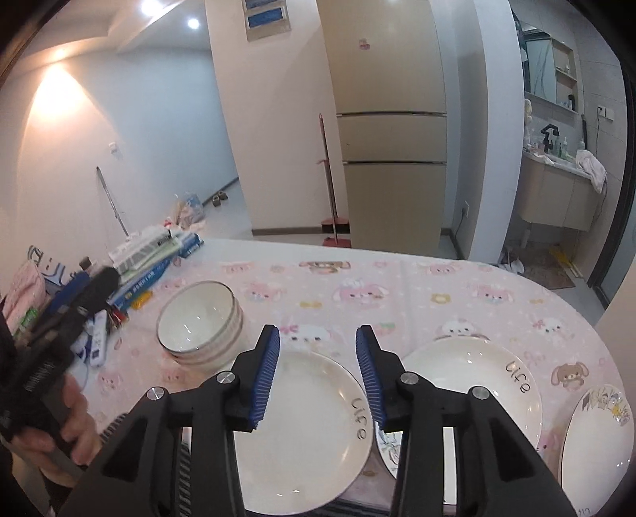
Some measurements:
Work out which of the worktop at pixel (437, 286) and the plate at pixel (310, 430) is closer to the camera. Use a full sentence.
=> Looking at the worktop at pixel (437, 286) and the plate at pixel (310, 430), what sits nearer the lens is the plate.
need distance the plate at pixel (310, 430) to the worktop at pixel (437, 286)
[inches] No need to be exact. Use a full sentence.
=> The actual distance between the plate at pixel (310, 430) and the worktop at pixel (437, 286) is close to 12 in.
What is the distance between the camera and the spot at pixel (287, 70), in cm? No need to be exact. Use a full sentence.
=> Measured from the camera, the spot at pixel (287, 70) is 121 cm away.
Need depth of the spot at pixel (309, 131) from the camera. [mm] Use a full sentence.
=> The distance between the lens and the spot at pixel (309, 131) is 1462 mm.
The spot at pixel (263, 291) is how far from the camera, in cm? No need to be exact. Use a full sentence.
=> The spot at pixel (263, 291) appears at a camera distance of 43 cm.
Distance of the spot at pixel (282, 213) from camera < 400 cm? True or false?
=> True
